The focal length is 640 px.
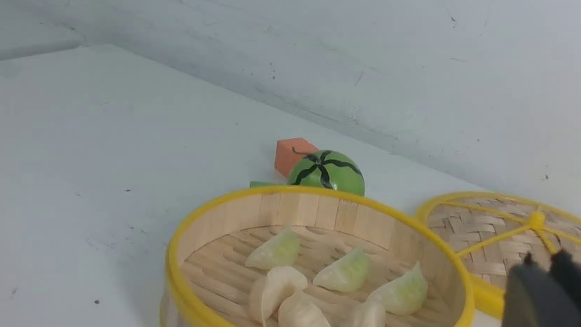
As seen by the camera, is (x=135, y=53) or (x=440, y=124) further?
(x=135, y=53)

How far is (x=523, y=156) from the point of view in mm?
747

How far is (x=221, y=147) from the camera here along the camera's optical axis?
32.27 inches

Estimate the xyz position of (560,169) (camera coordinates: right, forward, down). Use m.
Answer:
(0.306, 0.727, 0.007)

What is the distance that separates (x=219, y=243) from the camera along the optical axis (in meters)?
0.52

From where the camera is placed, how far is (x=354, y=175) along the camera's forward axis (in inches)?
23.73

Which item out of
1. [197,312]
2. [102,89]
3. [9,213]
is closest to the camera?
[197,312]

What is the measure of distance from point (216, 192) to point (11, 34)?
573mm

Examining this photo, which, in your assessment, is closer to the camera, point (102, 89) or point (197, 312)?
point (197, 312)

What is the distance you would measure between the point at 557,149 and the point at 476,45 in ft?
0.49

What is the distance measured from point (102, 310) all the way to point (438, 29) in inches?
19.35

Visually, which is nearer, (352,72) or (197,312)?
(197,312)

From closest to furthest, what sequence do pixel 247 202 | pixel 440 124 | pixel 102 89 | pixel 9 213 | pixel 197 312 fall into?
1. pixel 197 312
2. pixel 247 202
3. pixel 9 213
4. pixel 440 124
5. pixel 102 89

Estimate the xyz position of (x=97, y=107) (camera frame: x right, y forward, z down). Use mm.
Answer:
(-280, 930, -81)

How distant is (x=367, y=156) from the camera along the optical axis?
828 mm

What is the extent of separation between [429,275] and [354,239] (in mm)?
85

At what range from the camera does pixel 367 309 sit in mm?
448

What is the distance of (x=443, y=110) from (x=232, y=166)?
269 millimetres

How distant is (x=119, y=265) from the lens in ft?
1.84

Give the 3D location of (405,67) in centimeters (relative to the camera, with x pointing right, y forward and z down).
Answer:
(14.3, 79.7, -12.0)

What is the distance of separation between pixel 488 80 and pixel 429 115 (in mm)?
90

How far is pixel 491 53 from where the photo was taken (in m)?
0.73

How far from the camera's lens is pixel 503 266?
1.828 ft
